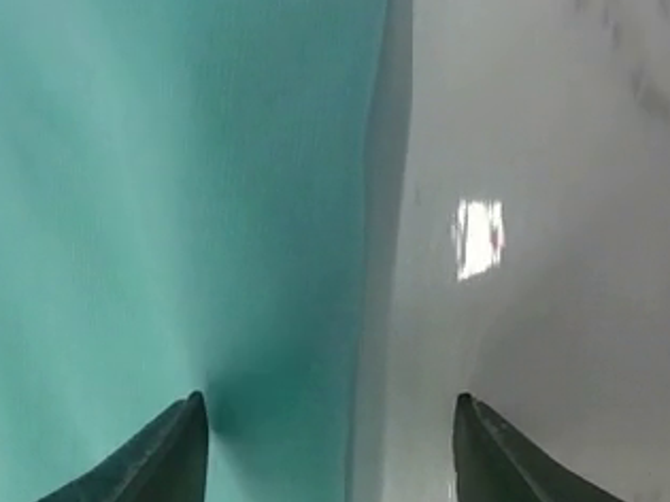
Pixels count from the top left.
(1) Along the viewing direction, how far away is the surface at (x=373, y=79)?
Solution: Somewhere near 0.150 metres.
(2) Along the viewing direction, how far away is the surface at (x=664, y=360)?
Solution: Somewhere near 0.133 metres.
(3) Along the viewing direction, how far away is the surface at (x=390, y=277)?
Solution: Somewhere near 0.154 metres.
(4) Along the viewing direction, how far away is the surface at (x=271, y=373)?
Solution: Somewhere near 0.166 metres.
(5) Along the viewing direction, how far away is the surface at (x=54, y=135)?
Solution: Somewhere near 0.181 metres.
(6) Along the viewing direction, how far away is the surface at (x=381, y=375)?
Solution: Somewhere near 0.158 metres.
